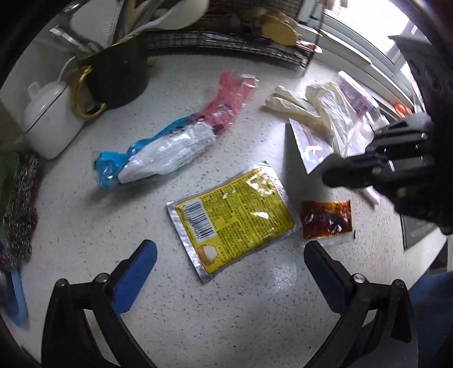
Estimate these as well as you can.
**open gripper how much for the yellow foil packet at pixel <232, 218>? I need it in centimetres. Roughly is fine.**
6 cm

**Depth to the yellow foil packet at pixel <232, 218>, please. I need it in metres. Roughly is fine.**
0.15 m

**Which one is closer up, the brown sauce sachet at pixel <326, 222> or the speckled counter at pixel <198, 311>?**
The speckled counter

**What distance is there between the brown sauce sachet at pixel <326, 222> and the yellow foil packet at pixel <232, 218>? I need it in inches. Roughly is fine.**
4 in

